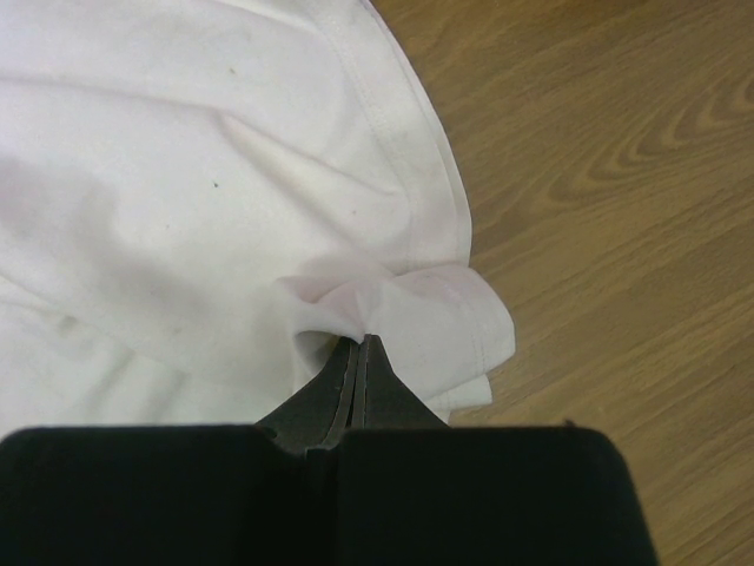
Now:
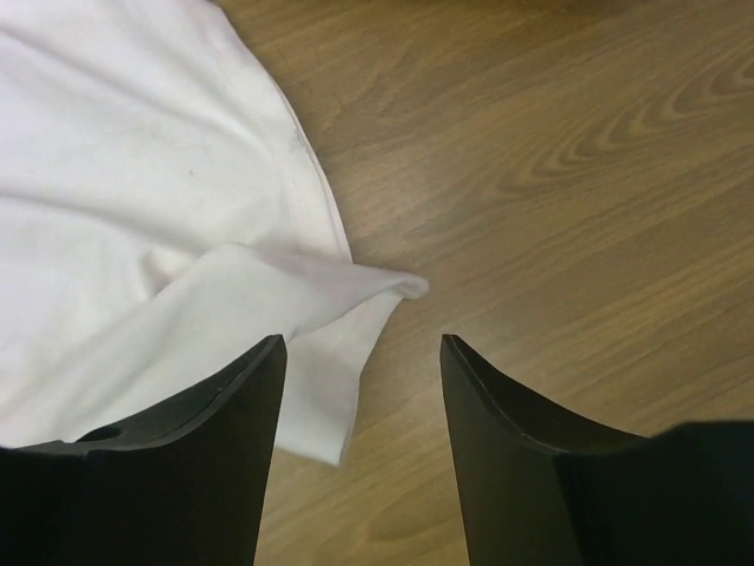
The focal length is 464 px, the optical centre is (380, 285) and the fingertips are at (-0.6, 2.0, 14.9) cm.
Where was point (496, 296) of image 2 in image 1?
[549, 323]
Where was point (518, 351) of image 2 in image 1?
[575, 385]
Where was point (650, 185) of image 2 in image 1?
[719, 188]
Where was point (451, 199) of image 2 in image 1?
[498, 210]
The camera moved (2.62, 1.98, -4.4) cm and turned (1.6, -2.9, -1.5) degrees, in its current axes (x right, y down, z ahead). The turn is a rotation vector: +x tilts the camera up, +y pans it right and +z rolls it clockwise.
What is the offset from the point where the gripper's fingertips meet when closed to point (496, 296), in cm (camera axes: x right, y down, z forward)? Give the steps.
Same point in image 1: (549, 323)
Lens distortion: small
Without the rotation = (549, 323) rotated by (-1.6, 2.9, 1.5) degrees = (575, 342)
Shift in x = 575 − 496 = 79 px
Pixels from centre = 575 − 380 = 195 px
Depth = (focal length × move right − pixels from centre × move ahead) ÷ shift = (464 × 2.62 − 195 × (-4.4)) ÷ 79 = (1215.68 − (-858)) ÷ 79 = 2073.68 ÷ 79 = 26.2 cm
Right of the camera = (x − centre x) × depth ÷ focal length = (496 − 380) × 26.2 ÷ 464 = 6.5 cm
Down from the camera = (y − centre y) × depth ÷ focal length = (296 − 285) × 26.2 ÷ 464 = 0.6 cm
Offset = (right, down, depth) − fingertips = (6.5, 0.6, 26.2) − (-0.6, 2.0, 14.9) = (7.1, -1.4, 11.3) cm
If I closed now, would that point be between the fingertips? no
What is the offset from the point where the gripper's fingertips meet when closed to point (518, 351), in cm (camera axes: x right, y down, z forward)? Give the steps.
Same point in image 1: (575, 385)
Lens distortion: small
Without the rotation = (575, 385) rotated by (-1.6, 2.9, 1.5) degrees = (602, 407)
Shift in x = 602 − 518 = 84 px
Pixels from centre = 602 − 380 = 222 px
Depth = (focal length × move right − pixels from centre × move ahead) ÷ shift = (464 × 2.62 − 222 × (-4.4)) ÷ 84 = (1215.68 − (-976.8)) ÷ 84 = 2192.48 ÷ 84 = 26.1 cm
Right of the camera = (x − centre x) × depth ÷ focal length = (518 − 380) × 26.1 ÷ 464 = 7.8 cm
Down from the camera = (y − centre y) × depth ÷ focal length = (351 − 285) × 26.1 ÷ 464 = 3.7 cm
Offset = (right, down, depth) − fingertips = (7.8, 3.7, 26.1) − (-0.6, 2.0, 14.9) = (8.4, 1.7, 11.2) cm
If I closed now, would that point be between the fingertips? no
